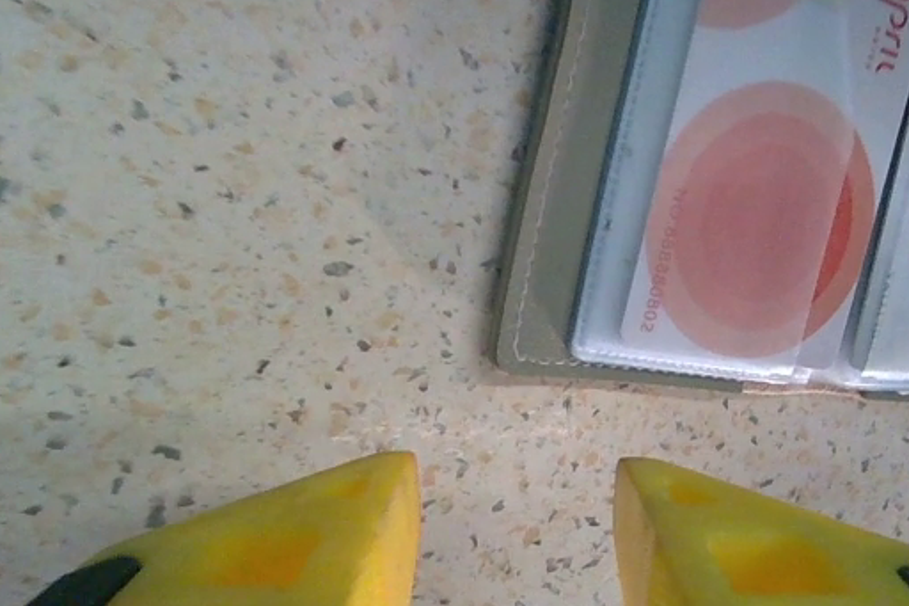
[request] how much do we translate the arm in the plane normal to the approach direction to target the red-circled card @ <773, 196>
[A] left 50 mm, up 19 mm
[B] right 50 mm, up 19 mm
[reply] [B] right 50 mm, up 19 mm
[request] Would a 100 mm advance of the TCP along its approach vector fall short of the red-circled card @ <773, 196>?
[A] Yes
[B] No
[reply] [B] No
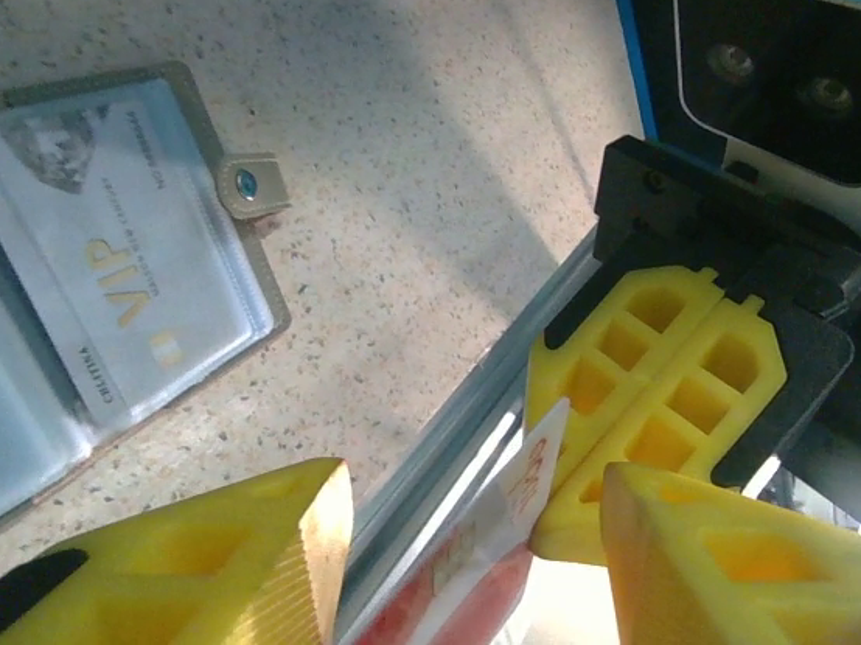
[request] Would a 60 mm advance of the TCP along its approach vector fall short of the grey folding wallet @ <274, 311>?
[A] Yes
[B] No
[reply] [A] Yes
